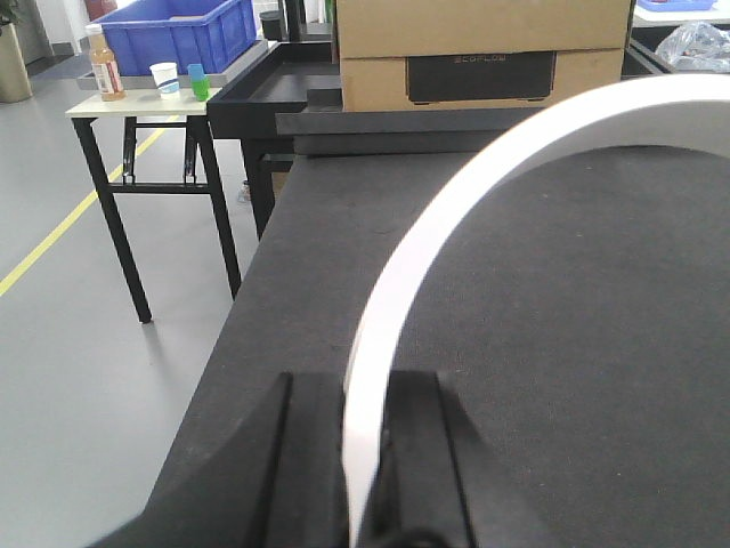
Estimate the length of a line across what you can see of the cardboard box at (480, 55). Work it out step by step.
Real size ≈ 45.7 cm
Edges: (340, 55), (622, 55)
Size in pixels = 622 − 340 = 282 px
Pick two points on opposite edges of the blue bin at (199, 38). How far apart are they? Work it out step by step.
Real size ≈ 45.6 cm
Edges: (106, 38), (256, 38)
Size in pixels = 256 − 106 = 150 px
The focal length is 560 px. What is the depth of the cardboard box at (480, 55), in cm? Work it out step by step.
Distance = focal length × real size ÷ size in pixels = 560 × 45.7 ÷ 282 = 90.8 cm
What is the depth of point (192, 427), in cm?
51.5
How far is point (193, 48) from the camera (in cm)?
152.6
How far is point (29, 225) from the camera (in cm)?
252.6
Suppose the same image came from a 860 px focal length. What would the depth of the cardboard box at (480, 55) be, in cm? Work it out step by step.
Distance = focal length × real size ÷ size in pixels = 860 × 45.7 ÷ 282 = 139.4 cm
